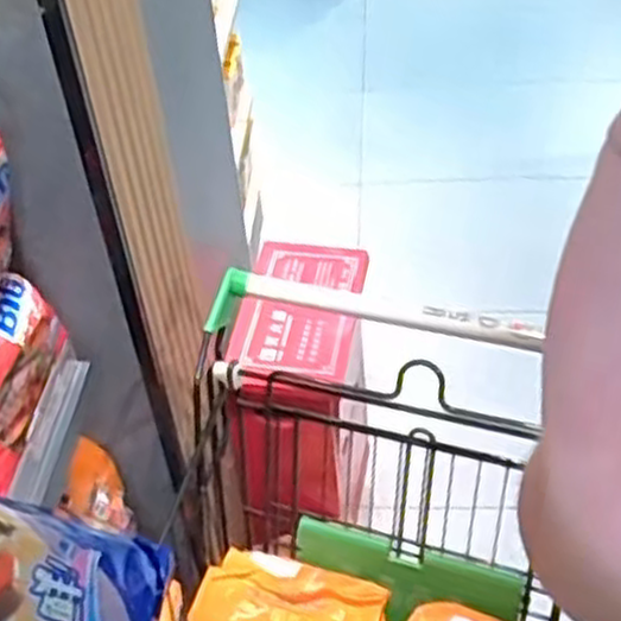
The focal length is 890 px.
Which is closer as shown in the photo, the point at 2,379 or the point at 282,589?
the point at 2,379

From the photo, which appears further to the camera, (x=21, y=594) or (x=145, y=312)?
(x=145, y=312)

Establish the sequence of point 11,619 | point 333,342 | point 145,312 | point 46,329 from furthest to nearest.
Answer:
1. point 333,342
2. point 145,312
3. point 46,329
4. point 11,619

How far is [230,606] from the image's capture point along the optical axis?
3.314ft

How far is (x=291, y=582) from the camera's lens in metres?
1.029

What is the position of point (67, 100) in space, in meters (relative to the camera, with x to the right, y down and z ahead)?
(-0.235, -0.202, 0.856)

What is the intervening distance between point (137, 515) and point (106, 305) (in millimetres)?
380

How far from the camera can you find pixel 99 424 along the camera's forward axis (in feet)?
3.954

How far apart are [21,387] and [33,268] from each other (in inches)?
6.00

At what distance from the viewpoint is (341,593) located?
1.000 m

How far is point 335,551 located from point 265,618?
0.119 m

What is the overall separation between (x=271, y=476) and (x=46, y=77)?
0.551 metres

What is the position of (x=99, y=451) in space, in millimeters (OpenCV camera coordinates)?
(-277, 185, 1169)

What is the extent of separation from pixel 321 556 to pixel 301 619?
0.097 metres

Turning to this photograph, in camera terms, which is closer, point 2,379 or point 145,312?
point 2,379

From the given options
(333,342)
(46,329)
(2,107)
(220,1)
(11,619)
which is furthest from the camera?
(220,1)

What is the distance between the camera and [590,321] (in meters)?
0.125

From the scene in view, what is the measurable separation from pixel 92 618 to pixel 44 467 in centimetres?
77.4

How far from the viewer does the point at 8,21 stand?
79.9cm

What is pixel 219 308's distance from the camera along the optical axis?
1044 millimetres

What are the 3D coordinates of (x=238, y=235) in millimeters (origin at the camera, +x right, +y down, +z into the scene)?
(-138, -142, 1691)

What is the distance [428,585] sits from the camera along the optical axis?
1.032 m

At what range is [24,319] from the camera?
907 millimetres
